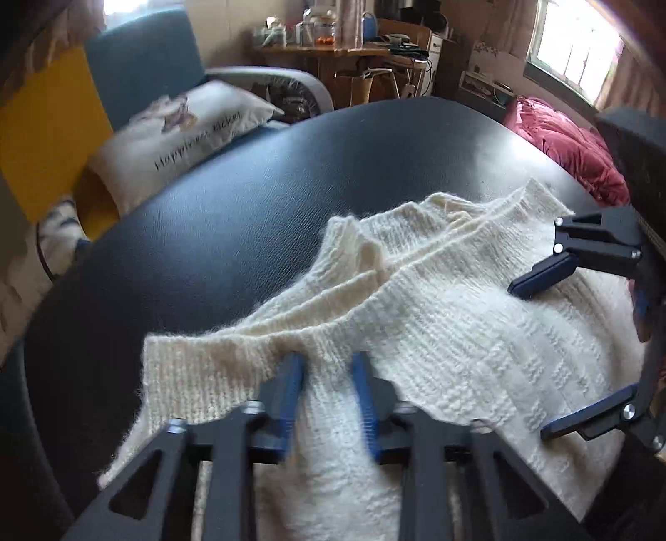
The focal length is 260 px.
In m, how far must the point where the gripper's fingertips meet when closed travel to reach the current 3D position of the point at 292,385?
0.039

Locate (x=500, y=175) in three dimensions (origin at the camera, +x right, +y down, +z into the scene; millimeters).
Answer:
(230, -153, 257)

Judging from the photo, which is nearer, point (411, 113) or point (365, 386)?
point (365, 386)

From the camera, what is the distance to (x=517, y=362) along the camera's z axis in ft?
0.334

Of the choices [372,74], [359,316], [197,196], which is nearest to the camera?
[359,316]

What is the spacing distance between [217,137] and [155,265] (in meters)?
0.560

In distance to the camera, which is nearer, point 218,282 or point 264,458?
point 264,458

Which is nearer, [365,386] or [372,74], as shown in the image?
[365,386]

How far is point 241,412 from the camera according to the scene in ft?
0.241

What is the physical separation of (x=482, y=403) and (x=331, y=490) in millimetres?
79

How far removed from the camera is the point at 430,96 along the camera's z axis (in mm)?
411

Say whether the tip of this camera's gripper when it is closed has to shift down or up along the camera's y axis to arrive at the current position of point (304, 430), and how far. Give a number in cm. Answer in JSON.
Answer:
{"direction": "down", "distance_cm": 2.5}

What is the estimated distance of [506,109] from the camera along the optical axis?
57.31 inches

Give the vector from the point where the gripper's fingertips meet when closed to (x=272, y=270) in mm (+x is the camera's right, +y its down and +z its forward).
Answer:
(-36, -48, 37)

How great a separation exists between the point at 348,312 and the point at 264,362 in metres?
0.049

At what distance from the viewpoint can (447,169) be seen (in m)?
0.246

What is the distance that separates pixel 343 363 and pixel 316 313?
30 mm

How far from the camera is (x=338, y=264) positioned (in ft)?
0.478

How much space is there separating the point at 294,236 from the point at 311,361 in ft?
0.326

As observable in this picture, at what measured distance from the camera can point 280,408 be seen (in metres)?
0.078

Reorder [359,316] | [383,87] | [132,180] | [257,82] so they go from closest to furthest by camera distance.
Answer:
[359,316] < [132,180] < [257,82] < [383,87]

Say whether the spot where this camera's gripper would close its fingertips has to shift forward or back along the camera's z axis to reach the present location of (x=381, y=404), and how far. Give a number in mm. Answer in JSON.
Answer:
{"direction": "back", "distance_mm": 49}

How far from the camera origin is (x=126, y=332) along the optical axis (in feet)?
0.459

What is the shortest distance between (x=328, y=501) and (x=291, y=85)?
0.729 meters

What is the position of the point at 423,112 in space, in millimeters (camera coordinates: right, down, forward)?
(167, -309, 341)

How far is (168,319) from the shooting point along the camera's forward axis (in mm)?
147

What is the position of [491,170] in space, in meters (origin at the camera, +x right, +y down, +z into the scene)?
(0.217, -0.158, 0.260)
